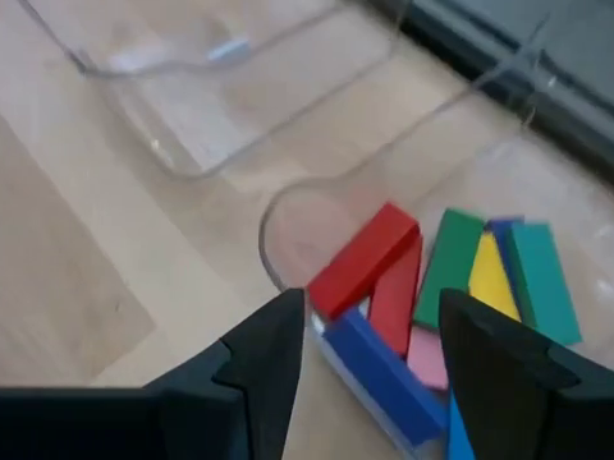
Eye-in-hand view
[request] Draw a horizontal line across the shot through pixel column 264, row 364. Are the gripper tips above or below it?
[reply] Above.
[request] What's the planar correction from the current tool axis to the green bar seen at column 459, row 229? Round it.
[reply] 7 cm to the right and 3 cm down.
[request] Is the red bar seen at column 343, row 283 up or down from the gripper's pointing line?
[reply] Down.
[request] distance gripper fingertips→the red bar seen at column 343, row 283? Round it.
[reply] 13 cm.
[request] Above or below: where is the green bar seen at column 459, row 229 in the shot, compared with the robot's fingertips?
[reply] Above.
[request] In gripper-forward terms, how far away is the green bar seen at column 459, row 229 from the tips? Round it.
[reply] 14 cm.
